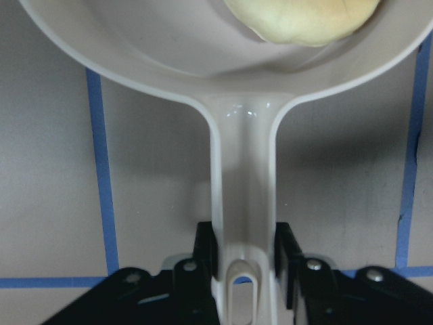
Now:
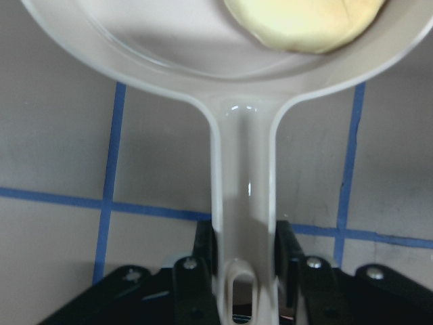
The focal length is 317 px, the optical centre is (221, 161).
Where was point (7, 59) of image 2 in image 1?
out of view
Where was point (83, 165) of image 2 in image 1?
[78, 241]
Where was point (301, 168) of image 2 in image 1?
[347, 206]
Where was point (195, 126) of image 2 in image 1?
[207, 174]
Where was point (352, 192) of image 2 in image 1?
[412, 224]
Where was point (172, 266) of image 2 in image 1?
on the gripper
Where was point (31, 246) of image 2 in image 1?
out of view
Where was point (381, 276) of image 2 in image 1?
on the gripper
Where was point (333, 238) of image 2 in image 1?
hidden
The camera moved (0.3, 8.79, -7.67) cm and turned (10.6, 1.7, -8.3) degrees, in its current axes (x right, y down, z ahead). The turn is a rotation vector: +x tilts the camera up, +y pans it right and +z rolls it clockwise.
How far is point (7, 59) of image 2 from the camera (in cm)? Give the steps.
Match in image 1: out of view, so can't triangulate
Depth by eye: about 30.8 cm
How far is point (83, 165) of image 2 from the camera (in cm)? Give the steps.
Match in image 1: (78, 241)
Lens distortion: small
Without the rotation = (78, 241) rotated by (-10.6, -1.7, 8.3) degrees = (42, 284)
Disparity in y = 284 - 165 = 119 px
Pixels from centre = 284 - 161 = 123 px
Depth = (focal length * move down - pixels from centre * move ahead) / disparity = (317 * 8.79 - 123 * (-7.67)) / 119 = (2786.43 - (-943.41)) / 119 = 3729.84 / 119 = 31.3 cm
